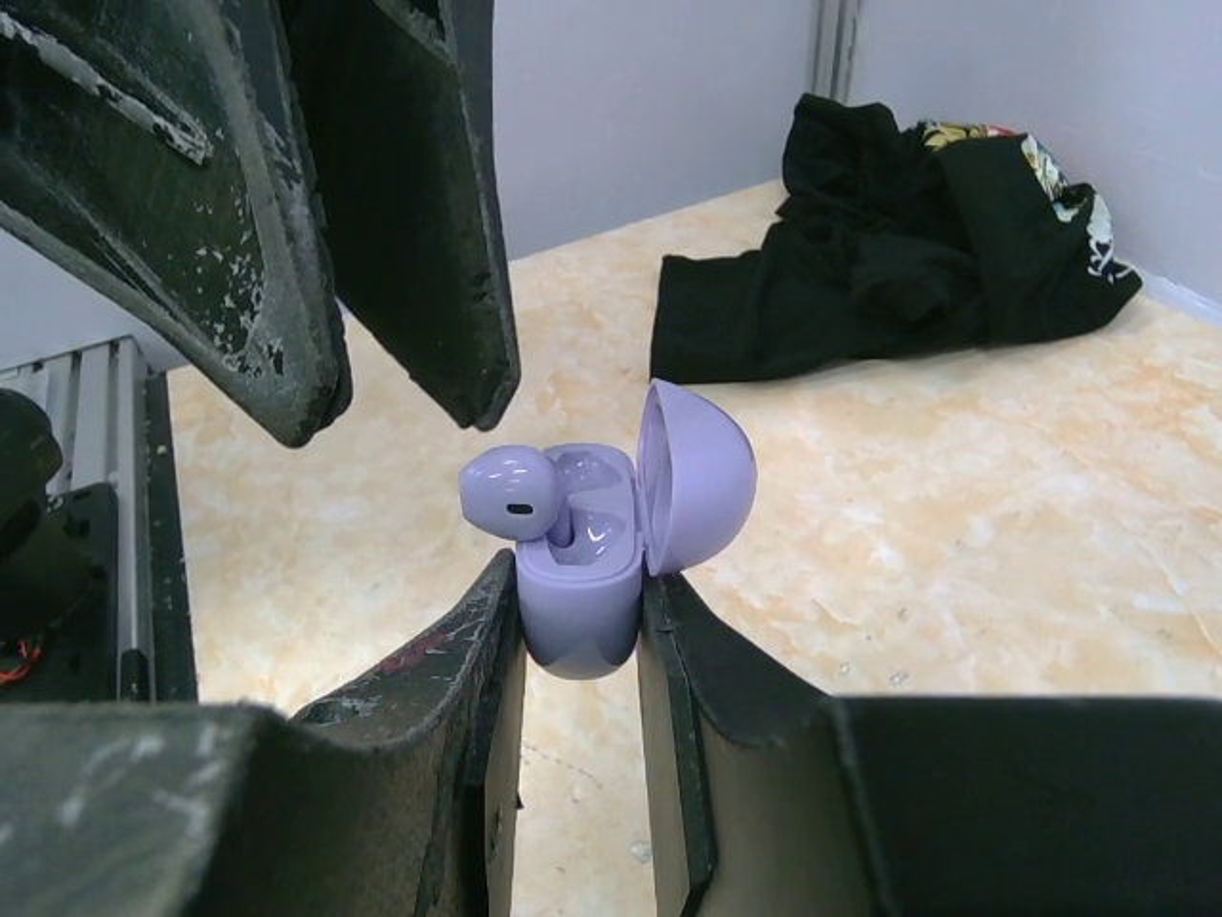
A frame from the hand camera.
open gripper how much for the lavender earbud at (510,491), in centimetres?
Best guess: 1.6 cm.
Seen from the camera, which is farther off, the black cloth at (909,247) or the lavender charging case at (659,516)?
The black cloth is more distant.
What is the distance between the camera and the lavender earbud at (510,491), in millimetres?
114 mm.
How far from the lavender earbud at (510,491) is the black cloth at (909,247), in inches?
My estimate is 18.8 in.
